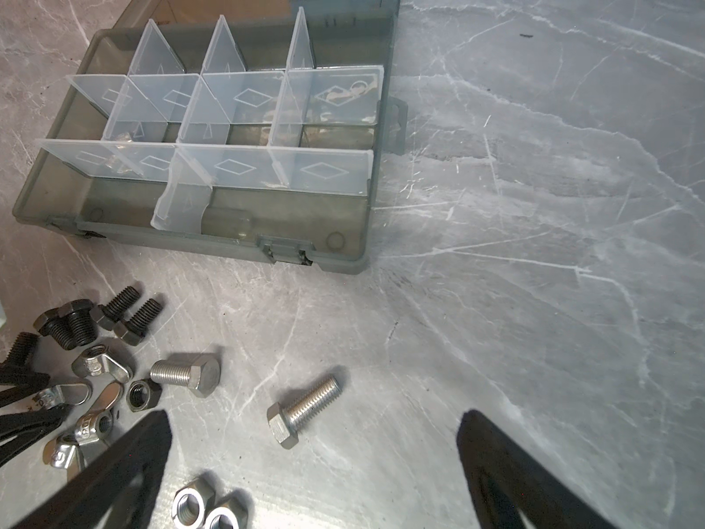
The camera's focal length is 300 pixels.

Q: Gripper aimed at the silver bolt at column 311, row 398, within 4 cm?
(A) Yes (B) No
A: B
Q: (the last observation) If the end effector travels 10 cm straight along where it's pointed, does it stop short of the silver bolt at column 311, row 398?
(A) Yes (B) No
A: B
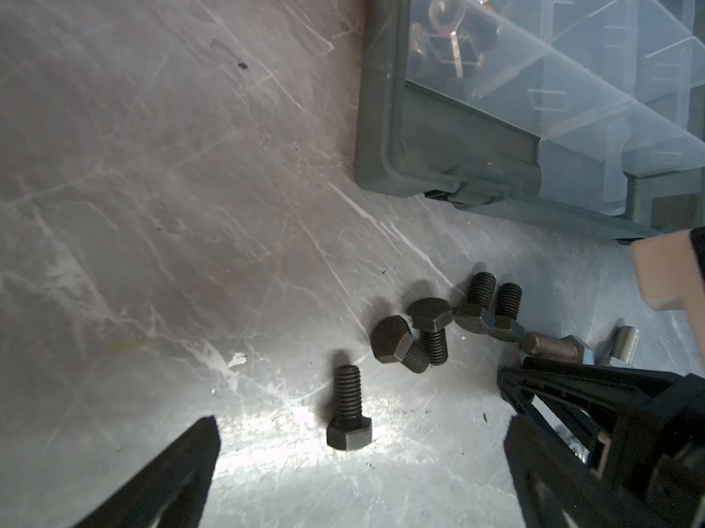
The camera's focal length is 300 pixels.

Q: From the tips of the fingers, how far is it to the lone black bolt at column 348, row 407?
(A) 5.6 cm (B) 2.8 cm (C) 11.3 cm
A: A
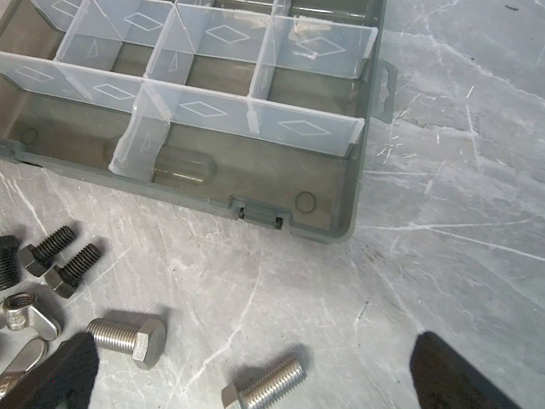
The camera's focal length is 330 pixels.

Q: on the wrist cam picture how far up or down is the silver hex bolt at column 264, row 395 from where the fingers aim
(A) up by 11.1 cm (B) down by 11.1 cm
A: B
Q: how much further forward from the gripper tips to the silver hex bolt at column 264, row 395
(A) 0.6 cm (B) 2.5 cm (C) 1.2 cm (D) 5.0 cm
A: D
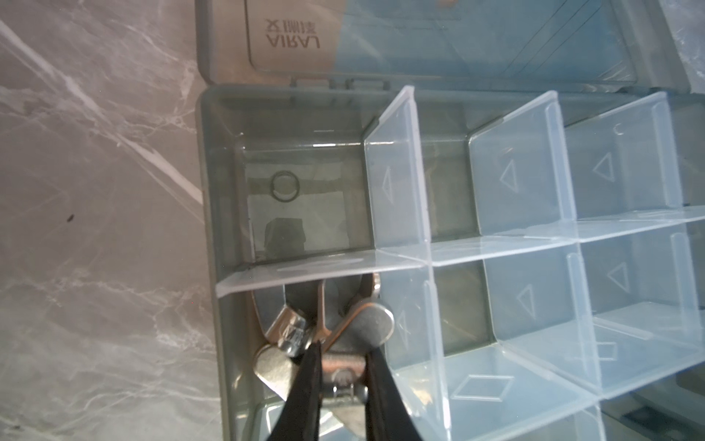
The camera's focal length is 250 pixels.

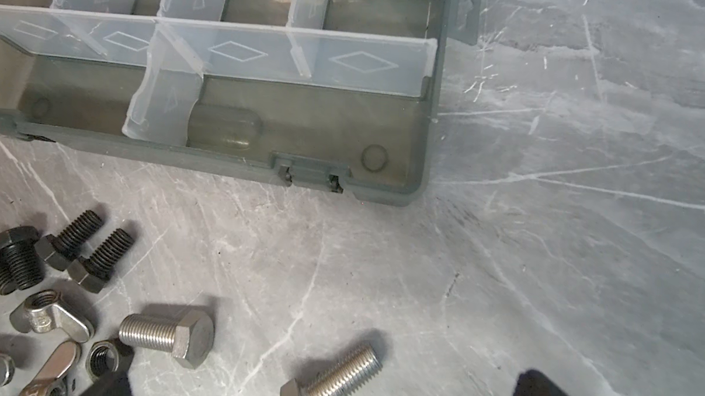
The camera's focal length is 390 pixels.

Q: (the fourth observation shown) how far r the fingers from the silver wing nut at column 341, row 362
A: 1.2 cm
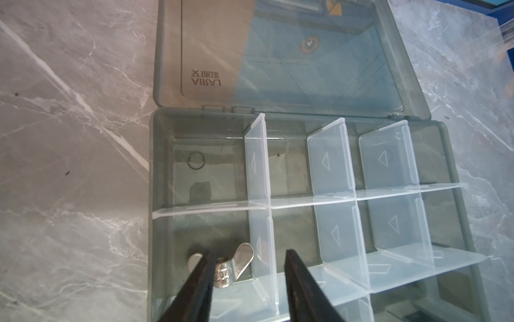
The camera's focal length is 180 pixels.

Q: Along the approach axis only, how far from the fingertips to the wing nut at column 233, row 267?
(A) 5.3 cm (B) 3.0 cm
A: B
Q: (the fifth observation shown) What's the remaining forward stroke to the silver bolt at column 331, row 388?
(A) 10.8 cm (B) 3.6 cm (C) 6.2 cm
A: C
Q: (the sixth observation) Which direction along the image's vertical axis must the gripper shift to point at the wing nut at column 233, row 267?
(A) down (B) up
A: A
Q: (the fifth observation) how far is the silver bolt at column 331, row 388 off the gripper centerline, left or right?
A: right by 0.7 cm
